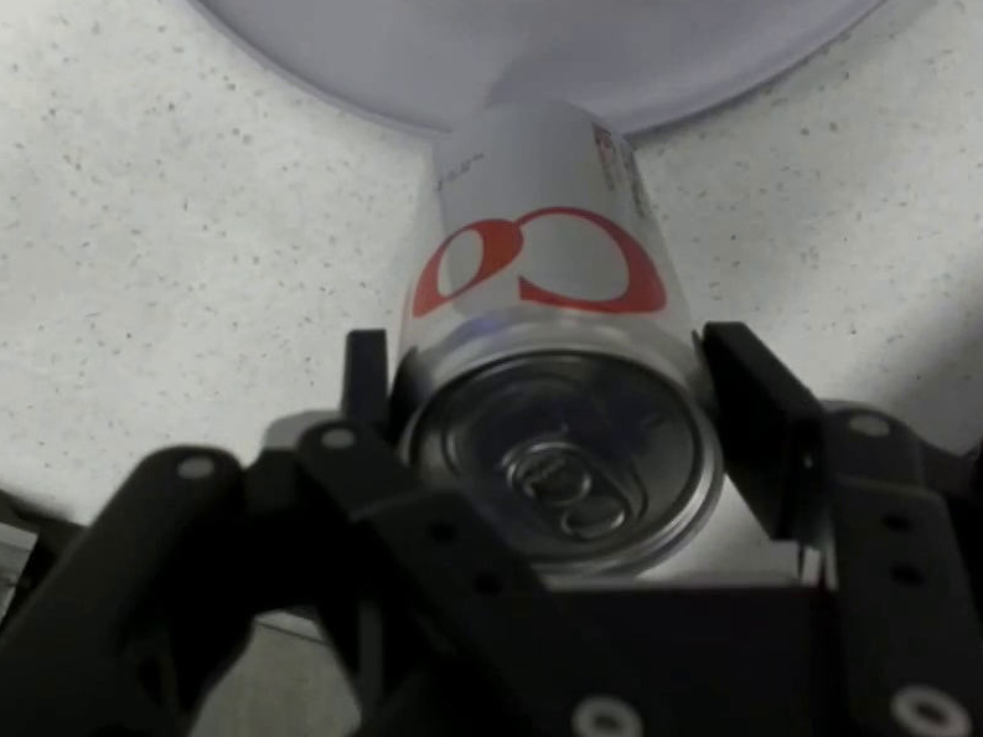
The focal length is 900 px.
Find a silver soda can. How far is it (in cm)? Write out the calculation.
Position in the image: (552, 379)
Edges: (399, 367), (690, 319)
Size in the image = sqrt((690 - 399)^2 + (367 - 319)^2) = 295 px
Real size ≈ 5.1 cm
Depth = focal length * real size / size in the image = 900 * 5.1 / 295 = 15.6 cm
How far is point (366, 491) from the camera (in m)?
0.106
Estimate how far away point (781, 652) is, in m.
0.084
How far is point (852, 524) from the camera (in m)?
0.092
